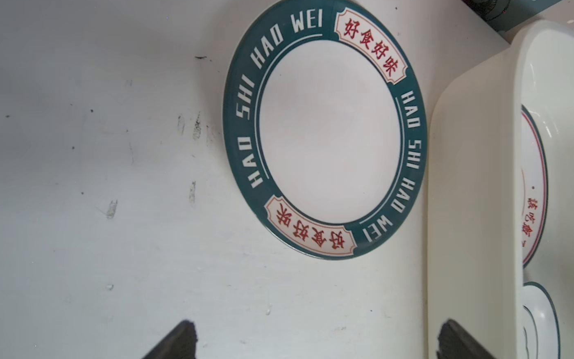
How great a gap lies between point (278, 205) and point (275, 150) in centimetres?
3.5

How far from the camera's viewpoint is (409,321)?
25.0 centimetres

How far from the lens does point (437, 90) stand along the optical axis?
0.890 ft

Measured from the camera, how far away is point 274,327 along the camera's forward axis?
0.192m

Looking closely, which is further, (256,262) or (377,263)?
(377,263)

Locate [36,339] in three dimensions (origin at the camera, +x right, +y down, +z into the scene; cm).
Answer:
(-11.6, 7.0, 14.4)

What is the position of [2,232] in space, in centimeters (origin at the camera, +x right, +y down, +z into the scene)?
(-12.7, 2.2, 14.0)

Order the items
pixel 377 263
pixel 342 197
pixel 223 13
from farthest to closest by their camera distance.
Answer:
1. pixel 377 263
2. pixel 342 197
3. pixel 223 13

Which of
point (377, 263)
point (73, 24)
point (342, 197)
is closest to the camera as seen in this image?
point (73, 24)

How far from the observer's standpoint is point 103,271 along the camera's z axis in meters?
0.155

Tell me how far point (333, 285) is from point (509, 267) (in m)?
0.121

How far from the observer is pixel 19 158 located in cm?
14.3

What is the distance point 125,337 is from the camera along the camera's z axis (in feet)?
0.517

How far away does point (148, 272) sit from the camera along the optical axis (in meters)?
0.163

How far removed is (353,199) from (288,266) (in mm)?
70

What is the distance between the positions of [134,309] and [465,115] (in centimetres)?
26.3

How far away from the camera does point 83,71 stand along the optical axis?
0.503 feet

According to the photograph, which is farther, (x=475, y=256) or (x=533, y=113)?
(x=533, y=113)

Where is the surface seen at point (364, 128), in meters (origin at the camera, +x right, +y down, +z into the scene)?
(0.065, -0.040, 0.224)

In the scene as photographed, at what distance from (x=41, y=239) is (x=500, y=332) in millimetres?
270

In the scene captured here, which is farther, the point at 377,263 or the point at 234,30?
the point at 377,263

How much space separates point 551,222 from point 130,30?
526 millimetres

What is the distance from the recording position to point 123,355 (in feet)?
0.515
